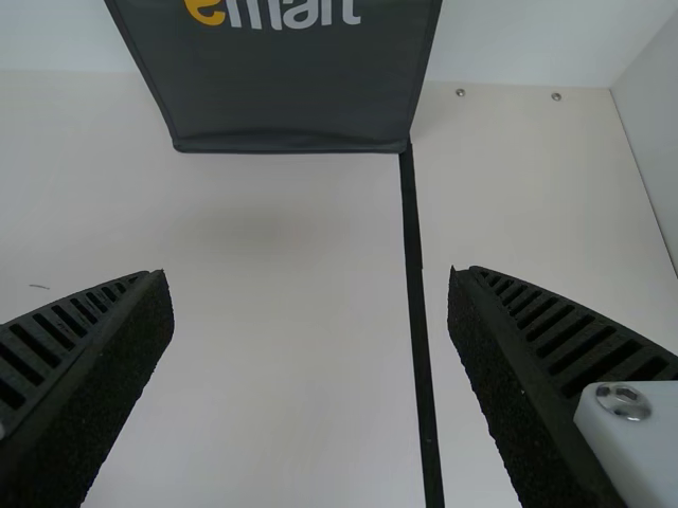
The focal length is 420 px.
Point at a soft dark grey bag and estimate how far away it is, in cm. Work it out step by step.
Location: (248, 76)
Endpoints: (144, 76), (423, 76)
Span in the image = 423 - 144 = 279 px
True span ~ 28.8 cm
Distance from the camera = focal length * true span / span in the image = 420 * 28.8 / 279 = 43.4 cm
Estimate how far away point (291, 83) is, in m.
0.423
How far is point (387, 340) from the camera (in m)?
0.436
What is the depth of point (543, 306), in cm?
9.1
